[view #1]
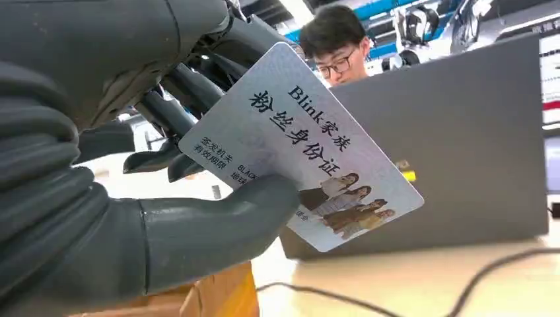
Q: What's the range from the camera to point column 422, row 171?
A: 37.5 centimetres
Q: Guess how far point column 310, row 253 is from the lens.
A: 45.5 centimetres
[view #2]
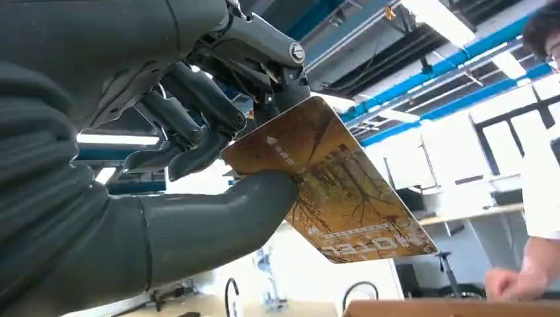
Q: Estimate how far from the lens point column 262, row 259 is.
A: 93.0 centimetres
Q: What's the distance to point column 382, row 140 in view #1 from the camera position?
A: 37.6 centimetres
